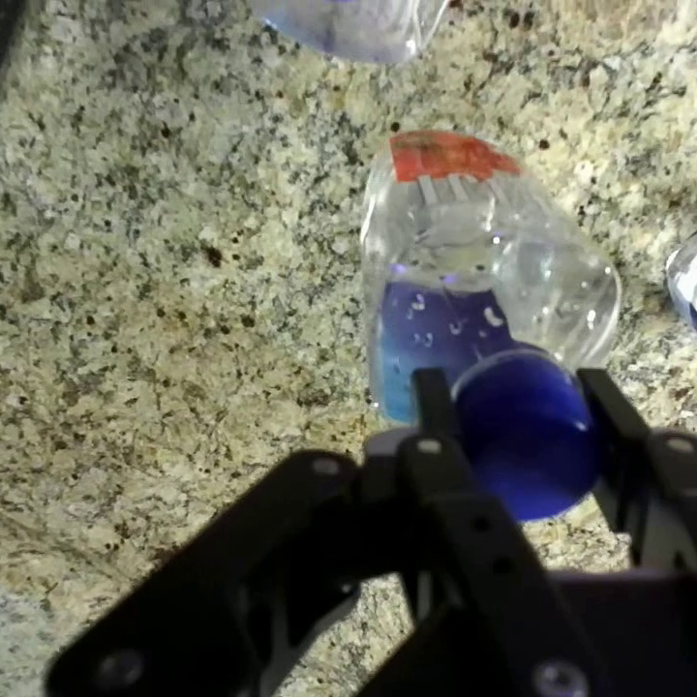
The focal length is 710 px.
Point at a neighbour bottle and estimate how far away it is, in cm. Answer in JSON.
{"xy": [365, 30], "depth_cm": 20.3}
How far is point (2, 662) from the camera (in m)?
0.372
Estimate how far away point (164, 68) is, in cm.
34.4
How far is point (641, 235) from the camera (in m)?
0.375
